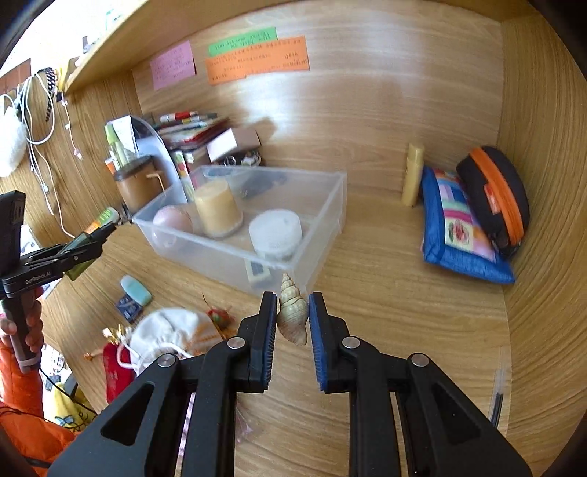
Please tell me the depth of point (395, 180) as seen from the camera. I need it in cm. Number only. 35.5
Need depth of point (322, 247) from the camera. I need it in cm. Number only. 23.6
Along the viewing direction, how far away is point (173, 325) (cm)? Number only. 15.8
